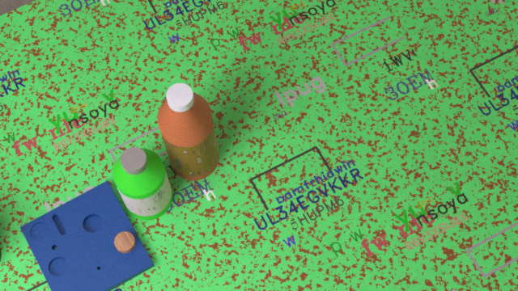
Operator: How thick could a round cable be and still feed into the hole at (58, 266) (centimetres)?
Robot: 2.5 centimetres
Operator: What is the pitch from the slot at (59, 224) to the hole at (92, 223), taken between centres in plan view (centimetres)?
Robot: 4.2 centimetres
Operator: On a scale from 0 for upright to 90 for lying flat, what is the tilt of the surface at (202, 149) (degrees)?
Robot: 0°
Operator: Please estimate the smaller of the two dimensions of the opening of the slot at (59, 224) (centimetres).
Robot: 0.8 centimetres
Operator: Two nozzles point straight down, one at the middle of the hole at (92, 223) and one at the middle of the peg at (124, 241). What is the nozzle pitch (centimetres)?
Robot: 5.1 centimetres
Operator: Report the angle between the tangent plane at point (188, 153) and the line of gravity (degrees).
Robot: 0°
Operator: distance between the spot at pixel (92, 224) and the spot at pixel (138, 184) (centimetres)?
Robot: 12.3 centimetres
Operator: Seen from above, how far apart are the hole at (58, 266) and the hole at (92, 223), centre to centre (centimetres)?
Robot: 6.7 centimetres
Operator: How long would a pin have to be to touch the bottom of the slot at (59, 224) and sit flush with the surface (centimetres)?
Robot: 0.8 centimetres
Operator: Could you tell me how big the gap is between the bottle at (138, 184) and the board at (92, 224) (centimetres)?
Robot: 0.5 centimetres
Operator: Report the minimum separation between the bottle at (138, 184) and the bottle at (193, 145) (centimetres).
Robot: 1.6 centimetres
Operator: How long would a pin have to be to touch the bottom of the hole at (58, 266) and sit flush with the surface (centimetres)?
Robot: 0.6 centimetres
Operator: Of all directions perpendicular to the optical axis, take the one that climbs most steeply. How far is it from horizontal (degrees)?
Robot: 24°
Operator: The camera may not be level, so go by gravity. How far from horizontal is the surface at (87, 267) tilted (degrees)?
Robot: 0°
